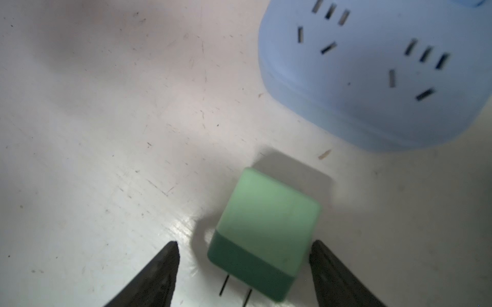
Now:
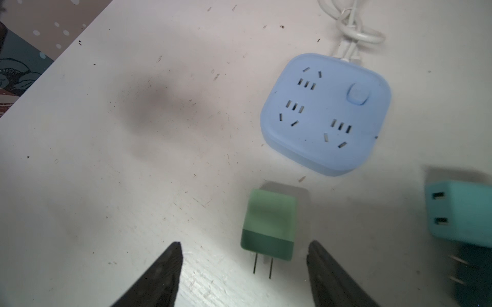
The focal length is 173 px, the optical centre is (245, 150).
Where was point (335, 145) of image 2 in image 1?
[410, 95]
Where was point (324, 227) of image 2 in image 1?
[355, 233]
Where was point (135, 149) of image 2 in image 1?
[54, 100]
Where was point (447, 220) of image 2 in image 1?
out of view
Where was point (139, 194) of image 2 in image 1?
[66, 173]
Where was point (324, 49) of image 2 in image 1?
out of view
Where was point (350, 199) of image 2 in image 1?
[403, 189]
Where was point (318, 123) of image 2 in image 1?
[378, 47]
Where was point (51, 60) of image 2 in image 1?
out of view
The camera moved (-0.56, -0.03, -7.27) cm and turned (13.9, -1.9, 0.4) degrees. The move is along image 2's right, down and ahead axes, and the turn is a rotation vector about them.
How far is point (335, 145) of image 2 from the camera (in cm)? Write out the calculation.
Match in image 1: (410, 95)
Lens distortion: small
With the camera's turn undone = (410, 95) rotated by (-13.9, 1.9, -0.4) degrees = (413, 137)
Shift in x = 413 - 335 = 78 px
Pixels from centre = 413 - 245 = 168 px
Depth = (focal length × move right - pixels from centre × move ahead) / shift = (173 × (-0.56) - 168 × (-7.27)) / 78 = (-96.88 - (-1221.36)) / 78 = 1124.48 / 78 = 14.4 cm
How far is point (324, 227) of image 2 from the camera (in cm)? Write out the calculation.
Match in image 1: (355, 233)
Lens distortion: small, but non-square pixels can throw off triangulation
Estimated depth ≈ 15.4 cm
